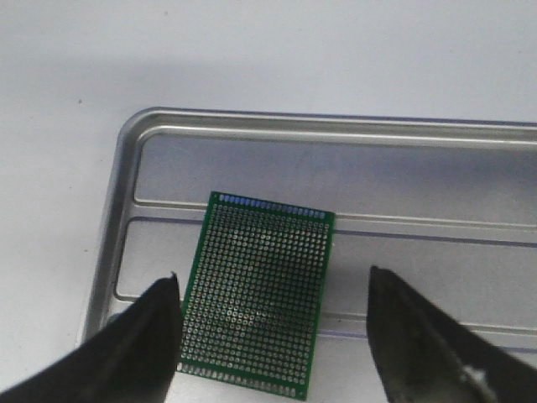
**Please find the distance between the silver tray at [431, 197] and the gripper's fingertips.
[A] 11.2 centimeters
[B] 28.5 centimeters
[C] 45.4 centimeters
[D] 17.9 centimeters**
A

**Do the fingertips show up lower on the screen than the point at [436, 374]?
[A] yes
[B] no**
B

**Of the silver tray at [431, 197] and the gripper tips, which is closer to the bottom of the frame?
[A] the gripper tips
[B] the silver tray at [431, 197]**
A

